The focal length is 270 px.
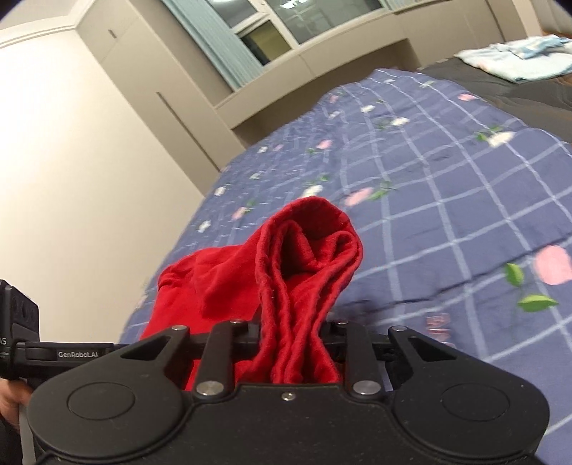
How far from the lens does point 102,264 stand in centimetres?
118.8

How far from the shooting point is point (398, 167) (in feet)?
1.249

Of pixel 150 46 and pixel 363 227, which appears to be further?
pixel 150 46

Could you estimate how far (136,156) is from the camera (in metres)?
1.585

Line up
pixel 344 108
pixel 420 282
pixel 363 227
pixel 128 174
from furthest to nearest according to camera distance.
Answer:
pixel 128 174 → pixel 344 108 → pixel 363 227 → pixel 420 282

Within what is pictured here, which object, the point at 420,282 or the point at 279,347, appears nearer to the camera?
the point at 279,347

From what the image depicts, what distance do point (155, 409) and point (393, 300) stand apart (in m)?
0.221

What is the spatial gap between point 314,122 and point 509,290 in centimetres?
96.1

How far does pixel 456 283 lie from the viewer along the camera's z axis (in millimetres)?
199

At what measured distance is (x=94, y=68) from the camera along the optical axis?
1.298 metres

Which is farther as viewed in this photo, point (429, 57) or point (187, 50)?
point (187, 50)

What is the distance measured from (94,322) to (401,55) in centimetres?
238.9

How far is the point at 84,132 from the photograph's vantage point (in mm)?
1226

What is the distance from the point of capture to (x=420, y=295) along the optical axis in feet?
0.700

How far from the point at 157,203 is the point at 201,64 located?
45.62 inches

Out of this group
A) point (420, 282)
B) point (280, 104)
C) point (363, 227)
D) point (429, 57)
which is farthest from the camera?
point (280, 104)

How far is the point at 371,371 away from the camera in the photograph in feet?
0.207

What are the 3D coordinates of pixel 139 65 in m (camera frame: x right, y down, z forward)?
(-1.106, -1.322, 1.400)

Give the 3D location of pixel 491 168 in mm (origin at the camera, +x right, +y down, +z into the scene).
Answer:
(254, -98, 257)

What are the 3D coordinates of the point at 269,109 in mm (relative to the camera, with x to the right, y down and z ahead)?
(-155, -991, 1763)

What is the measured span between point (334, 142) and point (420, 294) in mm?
542

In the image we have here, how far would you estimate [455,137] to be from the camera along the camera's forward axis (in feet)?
1.139

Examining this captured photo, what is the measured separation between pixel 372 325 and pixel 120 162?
6.020 ft
